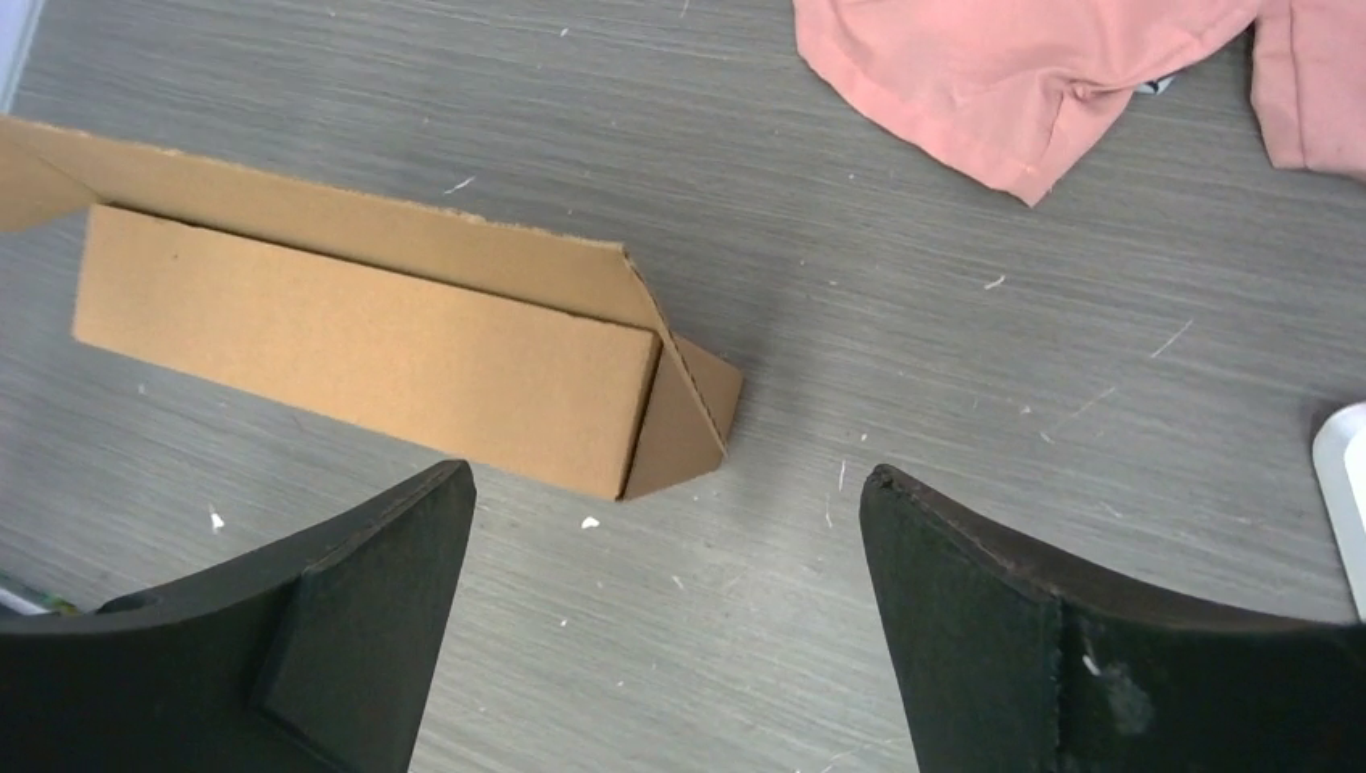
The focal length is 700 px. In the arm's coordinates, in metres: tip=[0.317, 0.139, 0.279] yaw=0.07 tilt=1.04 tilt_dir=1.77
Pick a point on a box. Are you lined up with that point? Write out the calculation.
Box: pixel (438, 326)
Going straight down, the gripper lands at: (770, 490)
Gap right in the image ~ -0.101 m
Gap up in the image ~ 0.057 m
Image right, in the arm's axes = (cos(yaw), sin(yaw)) = (cos(0.07), sin(0.07)) = (0.998, 0.070)
Image up, in the arm's axes = (-sin(yaw), cos(yaw)) = (-0.070, 0.998)
Move = gap right * image right + gap up * image up = -0.101 * (0.998, 0.070) + 0.057 * (-0.070, 0.998) = (-0.105, 0.050) m
Target = tip + move = (0.317, 0.139) + (-0.105, 0.050) = (0.212, 0.189) m
Distance to move = sqrt((-0.105)**2 + 0.050**2) = 0.116 m
Lined up (within 0.02 m)? 0.116 >= 0.02, so no
